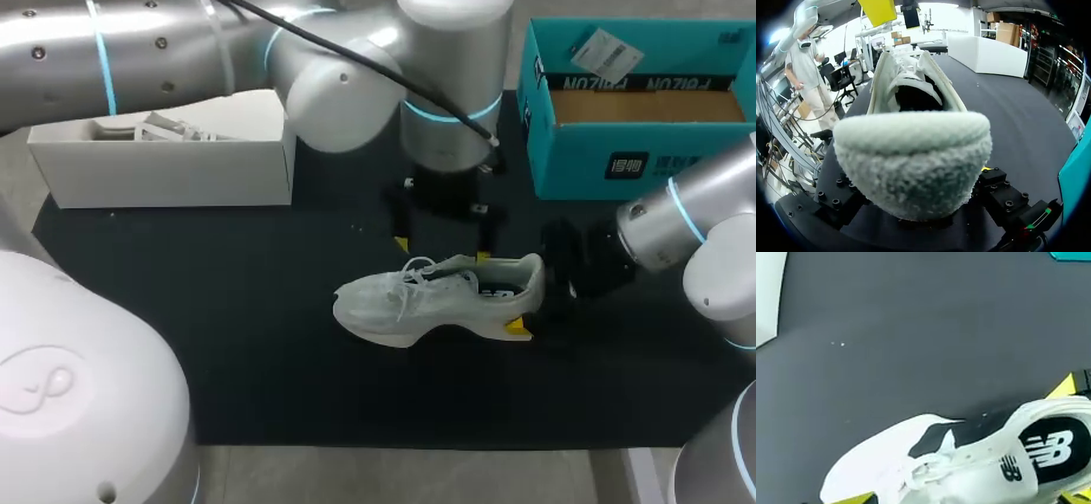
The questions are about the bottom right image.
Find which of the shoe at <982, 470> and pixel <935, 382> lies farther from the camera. Pixel <935, 382>
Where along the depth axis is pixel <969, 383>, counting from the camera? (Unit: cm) Roughly 25.4 centimeters
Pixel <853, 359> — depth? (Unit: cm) Roughly 28.2 centimeters
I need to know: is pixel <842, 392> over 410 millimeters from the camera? No
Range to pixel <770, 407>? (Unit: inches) Roughly 11.5 inches
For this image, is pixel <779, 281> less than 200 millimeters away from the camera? No
